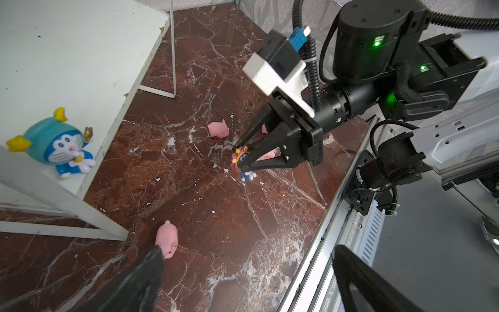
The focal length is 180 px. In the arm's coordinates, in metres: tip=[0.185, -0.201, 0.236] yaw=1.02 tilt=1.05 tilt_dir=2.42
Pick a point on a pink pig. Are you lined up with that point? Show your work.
Pink pig: pixel (167, 238)
Going straight down, the gripper lands at: (203, 267)
Gap right in the picture ≈ -0.061 m
Gap up in the picture ≈ 0.034 m
Picture right, in the arm's axes = (cos(yaw), sin(yaw)) = (cos(1.02), sin(1.02)) = (0.523, 0.852)
Picture up, in the arm's axes = (-sin(yaw), cos(yaw)) = (-0.852, 0.523)
Move = gap right * picture right + gap up * picture up = -0.061 * (0.523, 0.852) + 0.034 * (-0.852, 0.523) = (-0.061, -0.034) m
Goal = tip + move = (0.185, -0.201) + (-0.061, -0.034) = (0.124, -0.235) m
Length of the move = sqrt((-0.061)^2 + (-0.034)^2) = 0.070 m
Lined up (within 0.02 m)? 0.070 >= 0.02, so no
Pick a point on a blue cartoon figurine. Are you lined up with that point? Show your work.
Blue cartoon figurine: pixel (52, 141)
Going straight down, the gripper lands at: (203, 267)
Gap right in the picture ≈ -0.125 m
Gap up in the picture ≈ 0.063 m
Picture right, in the arm's axes = (cos(yaw), sin(yaw)) = (cos(1.02), sin(1.02)) = (0.523, 0.852)
Picture up, in the arm's axes = (-sin(yaw), cos(yaw)) = (-0.852, 0.523)
Move = gap right * picture right + gap up * picture up = -0.125 * (0.523, 0.852) + 0.063 * (-0.852, 0.523) = (-0.119, -0.074) m
Goal = tip + move = (0.185, -0.201) + (-0.119, -0.074) = (0.066, -0.275) m
Length of the move = sqrt((-0.119)^2 + (-0.074)^2) = 0.140 m
Lined up (within 0.02 m)? 0.140 >= 0.02, so no
